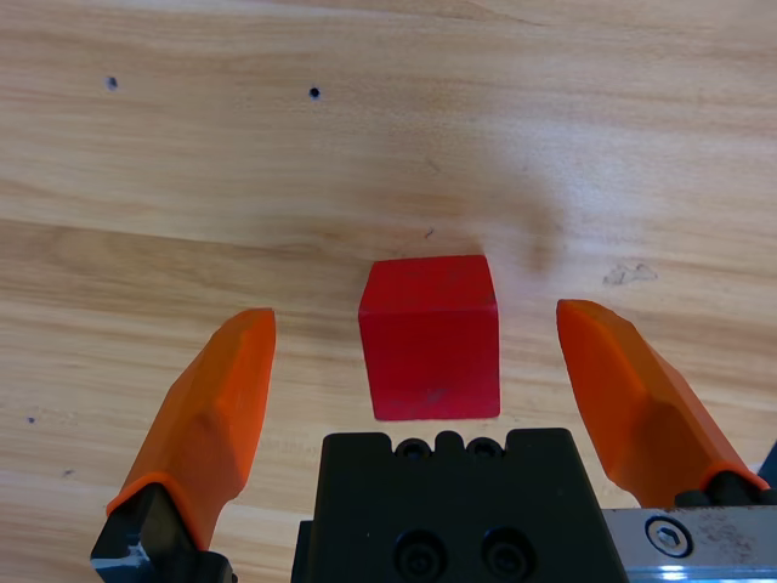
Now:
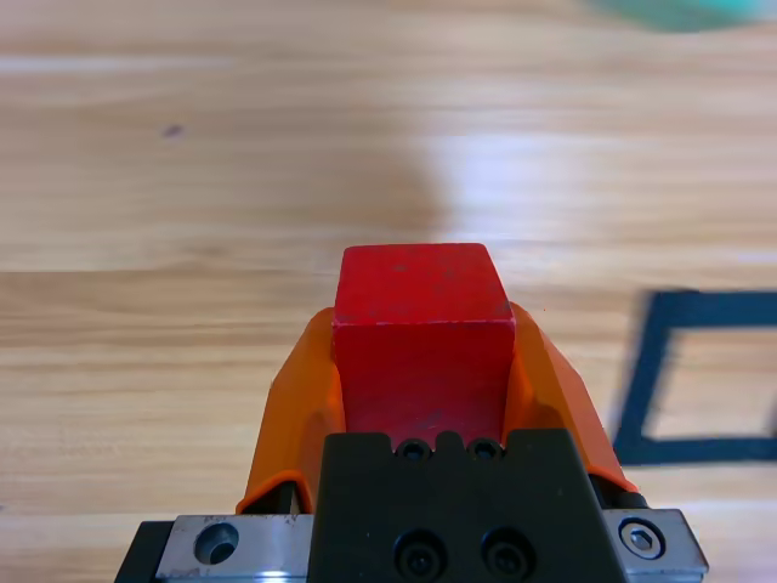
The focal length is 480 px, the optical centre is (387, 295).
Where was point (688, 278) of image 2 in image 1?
out of view
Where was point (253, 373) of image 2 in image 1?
[350, 372]
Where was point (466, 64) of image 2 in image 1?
[675, 45]
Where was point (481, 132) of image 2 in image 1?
[673, 130]
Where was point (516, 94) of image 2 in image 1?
[729, 86]
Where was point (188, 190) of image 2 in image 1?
[318, 162]
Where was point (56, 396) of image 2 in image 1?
[139, 368]
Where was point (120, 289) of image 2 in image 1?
[224, 264]
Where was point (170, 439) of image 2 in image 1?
hidden
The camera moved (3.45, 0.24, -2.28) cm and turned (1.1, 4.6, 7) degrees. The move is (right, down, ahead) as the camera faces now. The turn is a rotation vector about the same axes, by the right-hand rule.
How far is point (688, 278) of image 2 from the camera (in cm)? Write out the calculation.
Same point in image 1: out of view, so can't triangulate
Depth ≈ 20.1 cm
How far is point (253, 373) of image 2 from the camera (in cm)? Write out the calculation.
Same point in image 1: (350, 372)
Lens distortion: small
With the camera's turn undone = (350, 372) rotated by (-1.1, -4.6, -7) degrees = (321, 389)
Shift in x = 321 − 253 = 68 px
Pixels from centre = 321 − 387 = -66 px
Depth = (focal length × move right − pixels from centre × move ahead) ÷ shift = (480 × 3.45 − (-66) × (-2.28)) ÷ 68 = (1656 − 150.48) ÷ 68 = 1505.52 ÷ 68 = 22.1 cm
